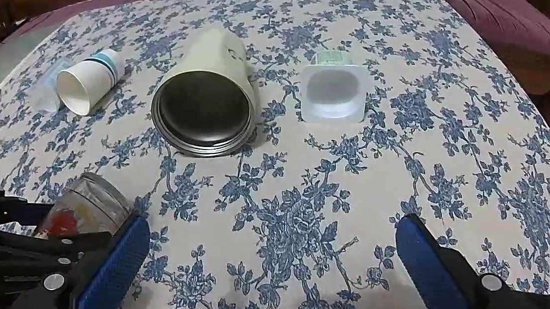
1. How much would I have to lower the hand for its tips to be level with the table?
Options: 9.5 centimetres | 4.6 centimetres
9.5 centimetres
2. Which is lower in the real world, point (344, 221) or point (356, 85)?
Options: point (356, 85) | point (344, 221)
point (344, 221)
